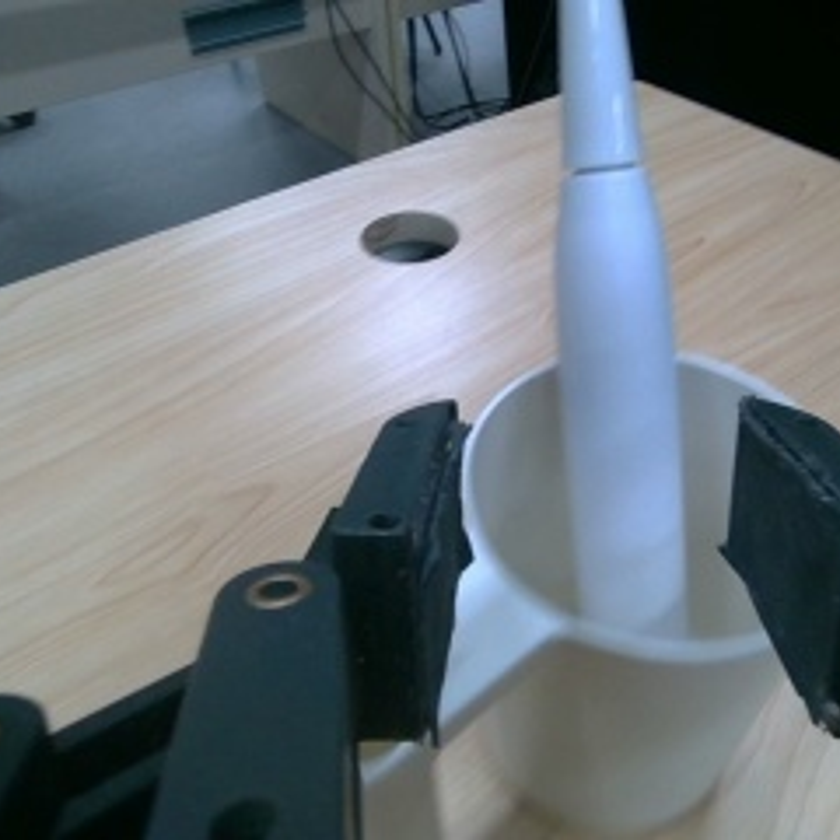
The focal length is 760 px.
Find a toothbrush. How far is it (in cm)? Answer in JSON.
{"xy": [617, 362], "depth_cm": 14.6}
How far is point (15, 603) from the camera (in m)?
0.230
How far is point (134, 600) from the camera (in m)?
0.233
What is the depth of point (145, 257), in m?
0.365
